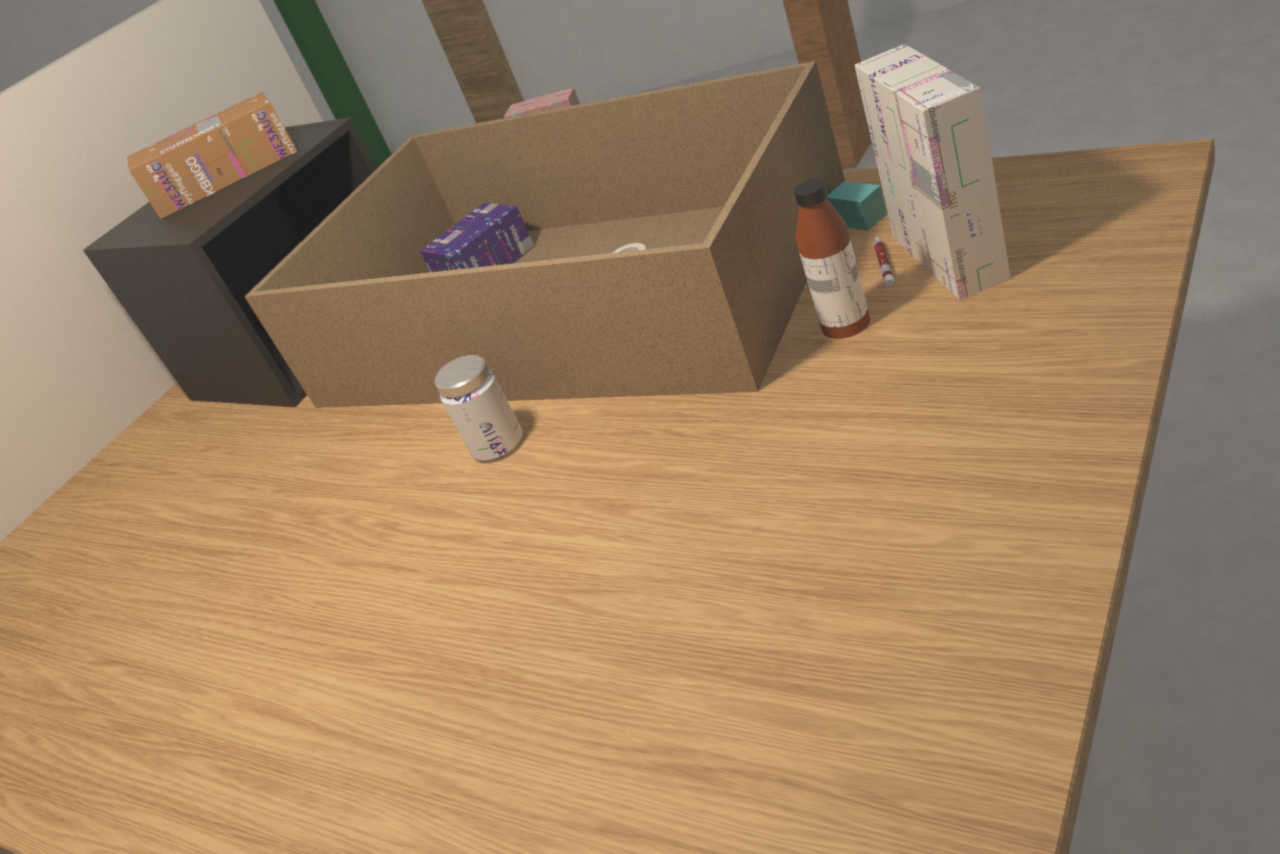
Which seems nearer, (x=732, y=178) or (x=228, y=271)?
(x=732, y=178)

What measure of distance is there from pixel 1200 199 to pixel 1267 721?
0.64 m

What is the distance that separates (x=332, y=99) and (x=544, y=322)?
2.98m

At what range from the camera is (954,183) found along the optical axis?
1.04m

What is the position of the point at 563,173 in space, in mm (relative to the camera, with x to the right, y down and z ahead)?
(-104, -345, 1504)

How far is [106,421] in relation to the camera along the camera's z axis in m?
1.51

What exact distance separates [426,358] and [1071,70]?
7.277 ft

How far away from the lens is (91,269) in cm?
148.0

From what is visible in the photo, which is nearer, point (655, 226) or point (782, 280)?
point (782, 280)

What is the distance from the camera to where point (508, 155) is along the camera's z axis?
1.52 meters

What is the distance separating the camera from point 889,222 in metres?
1.28

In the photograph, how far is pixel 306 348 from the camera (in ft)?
4.33

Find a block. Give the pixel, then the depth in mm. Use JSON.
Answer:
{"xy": [858, 204], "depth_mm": 1265}

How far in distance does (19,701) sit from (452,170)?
0.86 m

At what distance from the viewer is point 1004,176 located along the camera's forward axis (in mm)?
1276

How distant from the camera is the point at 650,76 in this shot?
3709 millimetres

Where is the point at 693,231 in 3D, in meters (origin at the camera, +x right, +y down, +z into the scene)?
(0.069, -0.251, 1.421)

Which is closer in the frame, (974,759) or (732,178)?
(974,759)
